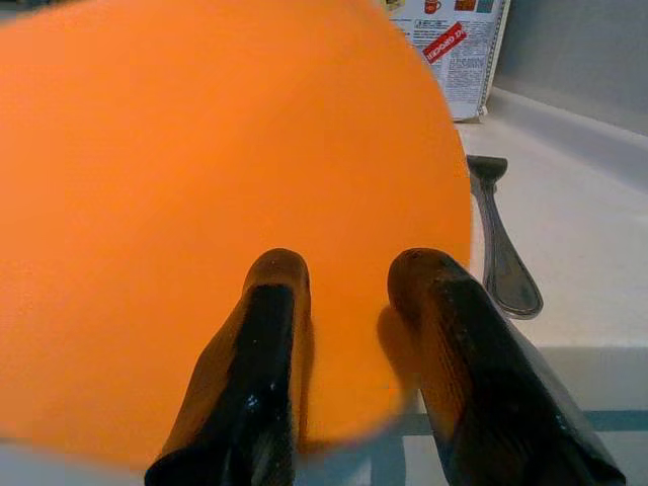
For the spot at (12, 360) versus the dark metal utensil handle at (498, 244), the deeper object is the dark metal utensil handle at (498, 244).
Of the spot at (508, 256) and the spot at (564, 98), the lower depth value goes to the spot at (508, 256).
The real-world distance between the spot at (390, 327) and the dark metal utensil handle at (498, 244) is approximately 12.1 centimeters.
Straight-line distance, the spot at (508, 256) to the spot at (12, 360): 18.6 centimeters.
